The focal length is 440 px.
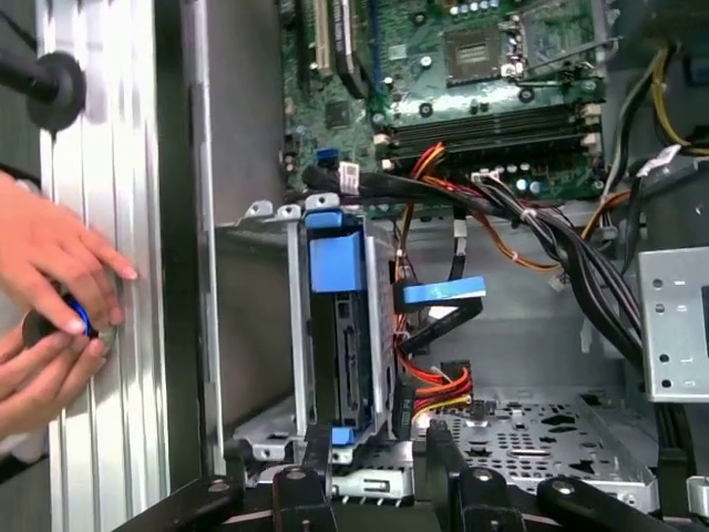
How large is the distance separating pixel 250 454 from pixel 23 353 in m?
0.277

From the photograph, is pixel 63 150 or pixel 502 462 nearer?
pixel 502 462

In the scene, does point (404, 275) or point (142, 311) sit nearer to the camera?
point (404, 275)

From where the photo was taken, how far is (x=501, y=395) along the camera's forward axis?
336mm

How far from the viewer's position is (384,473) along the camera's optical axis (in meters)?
0.194

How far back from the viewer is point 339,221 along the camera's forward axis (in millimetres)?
214

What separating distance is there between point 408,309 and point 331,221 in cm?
6.2

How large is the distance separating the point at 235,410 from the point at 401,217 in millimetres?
164

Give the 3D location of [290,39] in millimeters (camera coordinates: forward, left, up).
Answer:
(377, 53, 199)

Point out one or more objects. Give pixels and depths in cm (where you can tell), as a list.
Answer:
- slatted table [112, 222]: 44.0 cm
- blue flat wire connector [442, 293]
- disk [338, 334]: 21.8 cm

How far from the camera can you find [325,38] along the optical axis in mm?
354

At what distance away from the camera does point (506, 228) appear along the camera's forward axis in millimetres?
341

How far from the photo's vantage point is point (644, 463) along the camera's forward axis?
0.651 ft

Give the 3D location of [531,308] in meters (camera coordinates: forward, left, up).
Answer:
(0.337, -0.138, -0.029)

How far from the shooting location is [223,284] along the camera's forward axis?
269 mm

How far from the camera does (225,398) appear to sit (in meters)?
0.253

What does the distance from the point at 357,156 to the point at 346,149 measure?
0.012m

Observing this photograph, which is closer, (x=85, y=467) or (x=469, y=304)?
(x=469, y=304)
